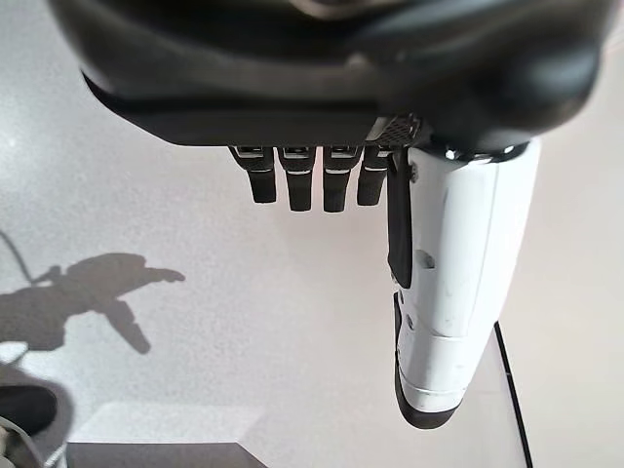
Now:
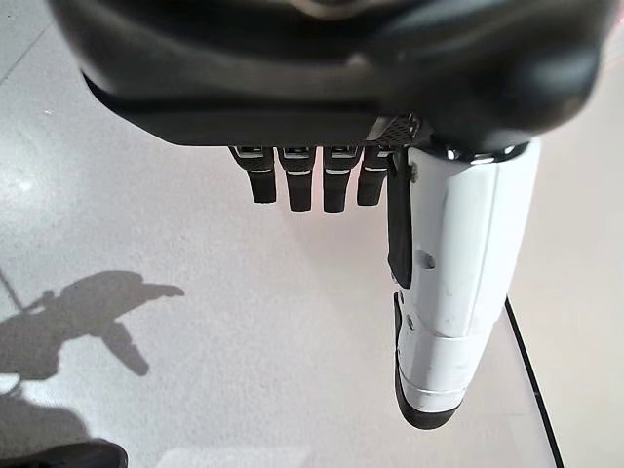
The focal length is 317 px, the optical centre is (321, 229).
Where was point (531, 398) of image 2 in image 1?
[503, 378]
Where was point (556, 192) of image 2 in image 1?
[544, 175]
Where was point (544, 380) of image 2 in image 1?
[516, 361]
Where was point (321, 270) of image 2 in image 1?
[291, 237]
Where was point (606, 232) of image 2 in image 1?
[591, 217]
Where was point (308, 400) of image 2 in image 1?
[266, 364]
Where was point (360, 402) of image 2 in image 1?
[322, 369]
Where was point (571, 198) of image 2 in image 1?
[559, 181]
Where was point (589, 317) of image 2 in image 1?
[566, 301]
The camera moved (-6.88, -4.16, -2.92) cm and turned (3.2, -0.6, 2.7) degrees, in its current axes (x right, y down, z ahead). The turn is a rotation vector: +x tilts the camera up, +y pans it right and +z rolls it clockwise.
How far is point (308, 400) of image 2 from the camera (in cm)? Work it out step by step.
In image 1: (266, 364)
Lens distortion: small
Without the rotation = (266, 364) rotated by (-3.2, 0.6, -2.7) degrees = (275, 388)
Shift in x = 275 − 308 = -33 px
Pixels from centre = 275 − 321 = -46 px
Depth = (focal length × move right − pixels from centre × move ahead) ÷ shift = (317 × (-6.88) − (-46) × (-2.92)) ÷ (-33) = (-2180.96 − 134.32) ÷ (-33) = -2315.28 ÷ (-33) = 70.2 cm
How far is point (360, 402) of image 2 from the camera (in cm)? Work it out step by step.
In image 1: (322, 369)
Lens distortion: small
Without the rotation = (322, 369) rotated by (-3.2, 0.6, -2.7) degrees = (333, 390)
Shift in x = 333 − 360 = -27 px
Pixels from centre = 333 − 321 = 12 px
Depth = (focal length × move right − pixels from centre × move ahead) ÷ shift = (317 × (-6.88) − 12 × (-2.92)) ÷ (-27) = (-2180.96 − (-35.04)) ÷ (-27) = -2145.92 ÷ (-27) = 79.5 cm
